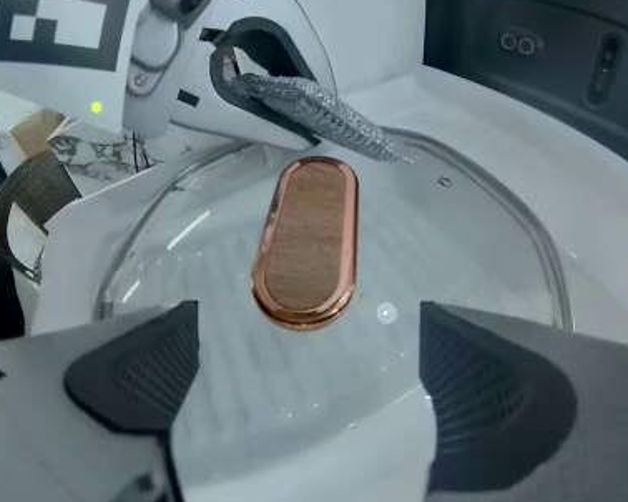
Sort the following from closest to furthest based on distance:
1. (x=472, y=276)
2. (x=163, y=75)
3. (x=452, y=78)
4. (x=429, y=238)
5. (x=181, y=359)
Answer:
(x=181, y=359) < (x=163, y=75) < (x=472, y=276) < (x=429, y=238) < (x=452, y=78)

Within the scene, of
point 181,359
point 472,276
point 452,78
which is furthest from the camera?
point 452,78

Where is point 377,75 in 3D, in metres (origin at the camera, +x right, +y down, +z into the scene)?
(0.092, -0.233, 0.279)

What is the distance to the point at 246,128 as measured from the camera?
0.453 ft

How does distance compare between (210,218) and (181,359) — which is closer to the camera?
(181,359)

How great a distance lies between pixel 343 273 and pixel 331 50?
0.275 meters

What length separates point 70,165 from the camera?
1.430ft

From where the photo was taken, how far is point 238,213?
0.220m

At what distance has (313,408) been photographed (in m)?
0.151

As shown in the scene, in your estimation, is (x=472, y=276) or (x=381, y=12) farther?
(x=381, y=12)

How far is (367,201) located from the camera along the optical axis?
0.724ft

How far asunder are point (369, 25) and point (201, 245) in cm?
31.4

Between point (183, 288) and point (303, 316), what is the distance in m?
0.143

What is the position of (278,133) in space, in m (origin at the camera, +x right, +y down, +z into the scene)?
(-0.023, -0.074, 0.147)

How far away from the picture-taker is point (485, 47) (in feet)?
0.778

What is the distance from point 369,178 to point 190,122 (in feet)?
0.535

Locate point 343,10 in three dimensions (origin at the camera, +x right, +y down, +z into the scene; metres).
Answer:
(0.036, -0.261, 0.194)

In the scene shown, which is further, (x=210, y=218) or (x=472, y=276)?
(x=210, y=218)

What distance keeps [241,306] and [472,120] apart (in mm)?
281

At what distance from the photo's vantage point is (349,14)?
200 mm

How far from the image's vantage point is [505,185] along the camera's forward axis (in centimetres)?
16.7

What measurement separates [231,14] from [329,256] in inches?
5.71

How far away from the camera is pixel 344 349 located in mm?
168
